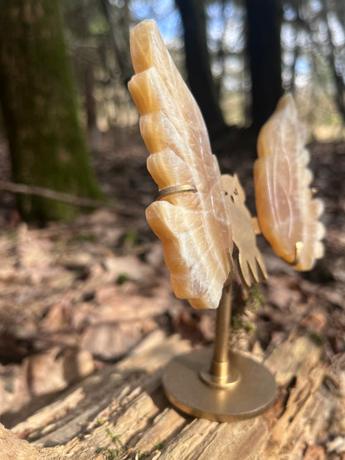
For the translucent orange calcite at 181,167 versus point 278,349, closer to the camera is the translucent orange calcite at 181,167.
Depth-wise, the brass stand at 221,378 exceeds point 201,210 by 2.0 inches.
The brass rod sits 10.8 inches from the camera.
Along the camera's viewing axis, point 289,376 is 12.1 inches out.
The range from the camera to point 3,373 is 12.2 inches.
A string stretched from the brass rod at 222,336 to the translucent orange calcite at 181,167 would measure 3.6 inches.
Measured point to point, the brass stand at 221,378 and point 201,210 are 3.6 inches apart.
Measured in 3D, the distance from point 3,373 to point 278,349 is 5.7 inches.
